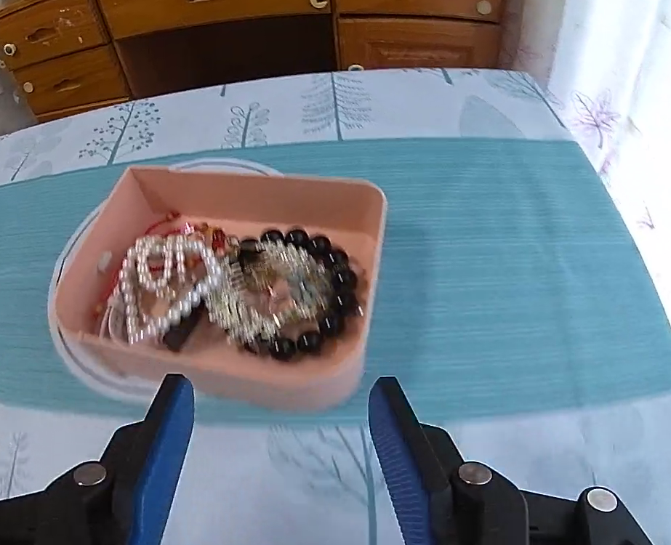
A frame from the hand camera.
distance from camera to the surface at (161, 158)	361 millimetres
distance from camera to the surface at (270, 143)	359 millimetres
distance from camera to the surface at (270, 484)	203 millimetres
